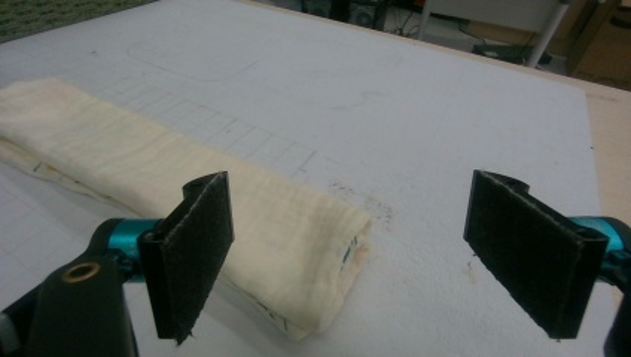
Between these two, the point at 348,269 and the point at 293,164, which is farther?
the point at 293,164

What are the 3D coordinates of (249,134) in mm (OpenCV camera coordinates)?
(-53, -35, 263)

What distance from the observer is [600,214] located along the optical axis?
0.221 meters

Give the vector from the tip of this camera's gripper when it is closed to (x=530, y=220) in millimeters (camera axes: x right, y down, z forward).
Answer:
(43, 4, -35)

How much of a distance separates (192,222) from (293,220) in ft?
0.361

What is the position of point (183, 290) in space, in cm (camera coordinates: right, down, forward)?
(-3.0, 2.6, 7.4)

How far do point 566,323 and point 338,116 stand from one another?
0.775 feet

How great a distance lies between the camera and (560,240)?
0.225 ft

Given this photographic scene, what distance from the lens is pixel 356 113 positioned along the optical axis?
11.53 inches

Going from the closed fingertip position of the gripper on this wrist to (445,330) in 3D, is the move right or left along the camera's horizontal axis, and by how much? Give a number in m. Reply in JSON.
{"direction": "right", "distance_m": 0.055}

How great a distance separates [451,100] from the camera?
12.60 inches

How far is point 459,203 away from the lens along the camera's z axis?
0.721 ft

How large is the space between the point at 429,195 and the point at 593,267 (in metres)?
0.160

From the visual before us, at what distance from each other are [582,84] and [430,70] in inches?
6.94

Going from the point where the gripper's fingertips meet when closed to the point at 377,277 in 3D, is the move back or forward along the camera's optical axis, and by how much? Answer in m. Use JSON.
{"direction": "forward", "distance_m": 0.064}

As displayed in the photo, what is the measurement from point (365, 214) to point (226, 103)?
181 millimetres

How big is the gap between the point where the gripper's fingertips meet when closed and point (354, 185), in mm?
116

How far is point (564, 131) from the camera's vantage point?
0.292 meters

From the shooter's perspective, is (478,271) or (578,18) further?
(578,18)

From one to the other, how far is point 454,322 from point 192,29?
0.439 meters

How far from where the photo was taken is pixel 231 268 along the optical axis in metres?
0.160

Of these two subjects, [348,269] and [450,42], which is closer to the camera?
[348,269]

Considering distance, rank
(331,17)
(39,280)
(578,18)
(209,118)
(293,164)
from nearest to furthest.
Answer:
(39,280) < (293,164) < (209,118) < (331,17) < (578,18)

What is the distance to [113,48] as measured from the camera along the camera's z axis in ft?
1.206

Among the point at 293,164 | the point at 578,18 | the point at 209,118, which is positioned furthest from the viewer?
the point at 578,18

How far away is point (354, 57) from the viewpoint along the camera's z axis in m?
0.381

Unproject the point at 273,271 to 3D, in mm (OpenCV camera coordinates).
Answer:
(-21, 46, 159)
